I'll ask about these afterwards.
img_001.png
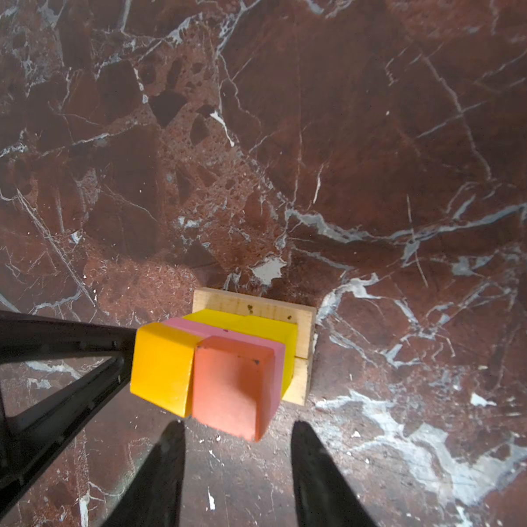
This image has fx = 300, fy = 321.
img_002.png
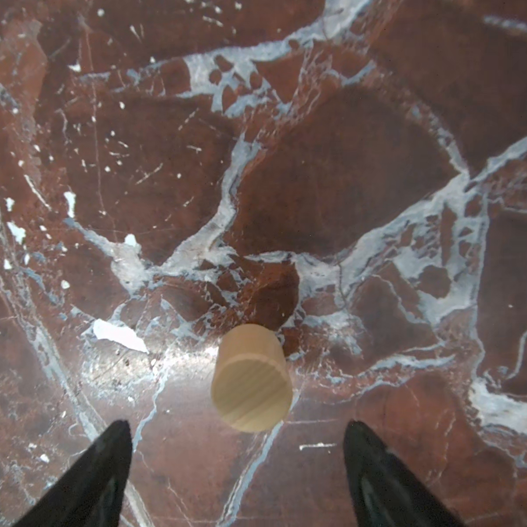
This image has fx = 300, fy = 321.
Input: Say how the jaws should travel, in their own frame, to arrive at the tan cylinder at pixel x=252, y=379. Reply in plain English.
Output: In gripper coordinates, the offset from the fingertips to the tan cylinder at pixel x=252, y=379 is 0.8 centimetres to the right, 0.5 centimetres up and 1.6 centimetres forward.
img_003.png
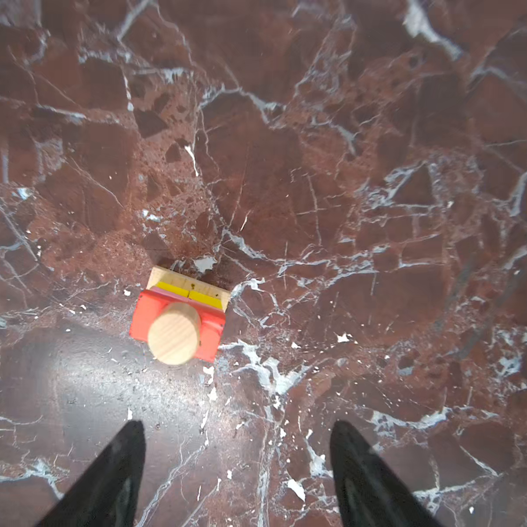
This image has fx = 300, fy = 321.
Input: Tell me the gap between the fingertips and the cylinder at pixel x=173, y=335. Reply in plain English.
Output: Right now, the cylinder at pixel x=173, y=335 is 8.4 centimetres from the gripper tips.
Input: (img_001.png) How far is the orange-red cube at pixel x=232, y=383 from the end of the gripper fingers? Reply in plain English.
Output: The orange-red cube at pixel x=232, y=383 lies roughly 2.1 centimetres from the fingertips.
